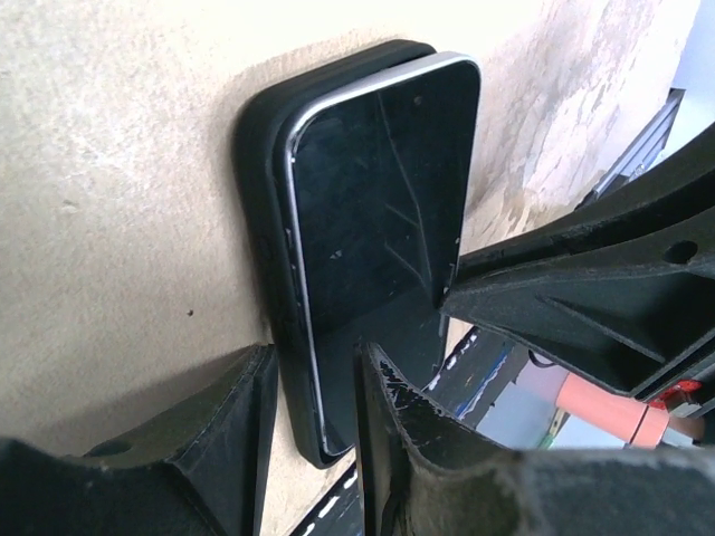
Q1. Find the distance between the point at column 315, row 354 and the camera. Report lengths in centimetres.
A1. 14.5 centimetres

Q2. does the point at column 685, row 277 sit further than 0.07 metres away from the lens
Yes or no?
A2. yes

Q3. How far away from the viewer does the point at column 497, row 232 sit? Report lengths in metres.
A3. 0.278 metres

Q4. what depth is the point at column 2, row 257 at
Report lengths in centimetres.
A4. 8.2 centimetres

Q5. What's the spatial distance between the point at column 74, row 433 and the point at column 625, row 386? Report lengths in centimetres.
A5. 18.5 centimetres

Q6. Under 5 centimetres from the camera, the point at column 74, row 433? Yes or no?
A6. no

